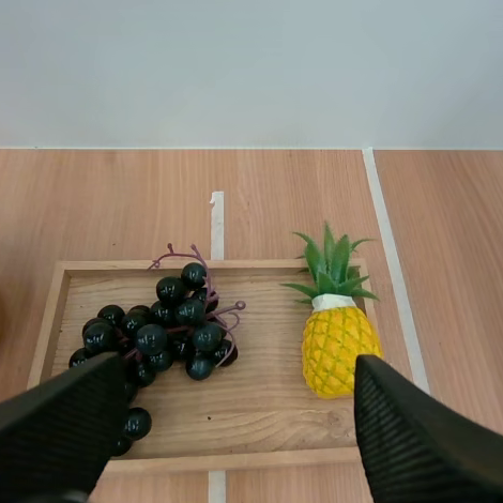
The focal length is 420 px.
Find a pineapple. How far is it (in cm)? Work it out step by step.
Pixel: (339, 334)
Endpoints: (323, 254), (346, 394)
Size in the image = sqrt((346 - 323)^2 + (394 - 254)^2) = 142 px
Real size ≈ 10.2 cm
Distance = focal length * real size / size in the image = 420 * 10.2 / 142 = 30.2 cm
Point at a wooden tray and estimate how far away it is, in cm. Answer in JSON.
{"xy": [254, 416], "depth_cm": 30.6}
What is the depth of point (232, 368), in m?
0.322
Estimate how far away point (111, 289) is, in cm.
34.6
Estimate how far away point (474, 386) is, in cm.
33.9
